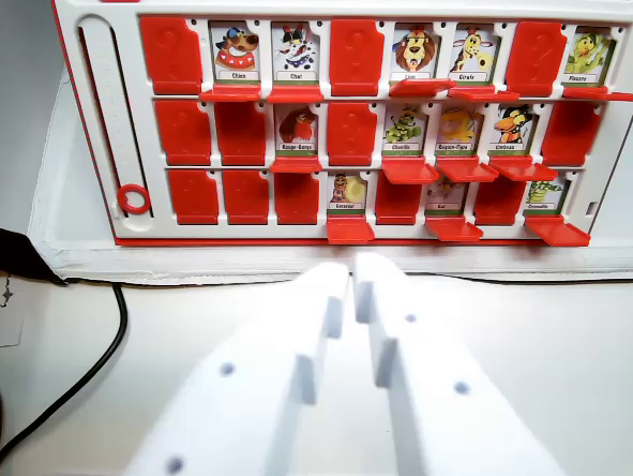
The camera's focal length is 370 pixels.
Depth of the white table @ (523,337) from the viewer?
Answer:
0.256 meters.
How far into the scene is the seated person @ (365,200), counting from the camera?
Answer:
I can't find the seated person in this picture.
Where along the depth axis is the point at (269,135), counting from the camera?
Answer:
0.216 meters.
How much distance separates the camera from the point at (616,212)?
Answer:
0.275 meters.
